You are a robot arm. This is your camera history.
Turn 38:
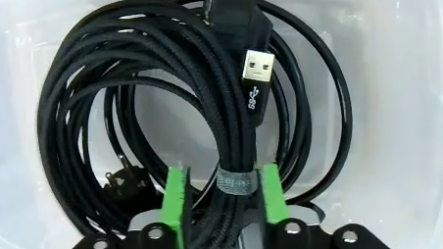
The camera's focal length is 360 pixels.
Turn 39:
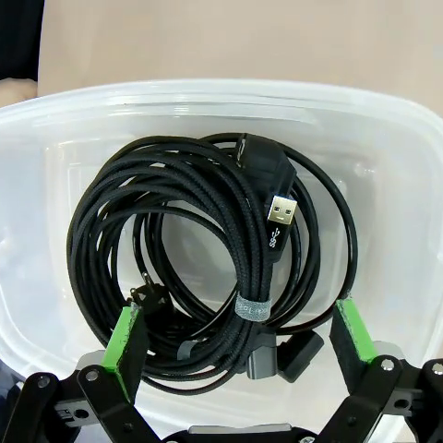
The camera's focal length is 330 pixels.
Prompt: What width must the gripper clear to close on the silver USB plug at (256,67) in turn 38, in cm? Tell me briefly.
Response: The silver USB plug at (256,67) in turn 38 is approximately 1.4 centimeters in width.

